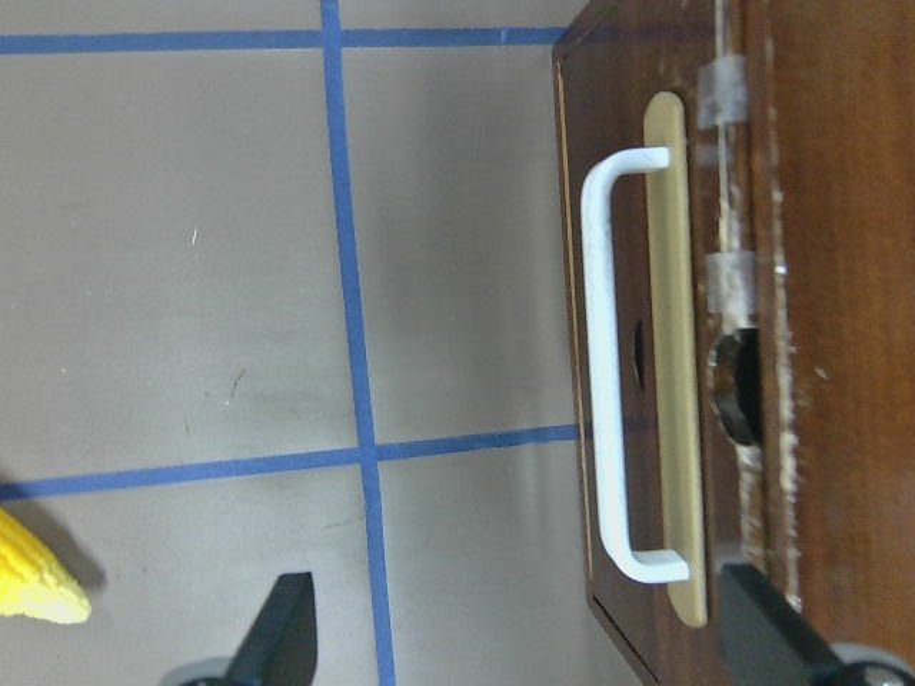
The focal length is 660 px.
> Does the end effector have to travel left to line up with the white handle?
No.
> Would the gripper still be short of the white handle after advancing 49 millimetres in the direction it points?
Yes.
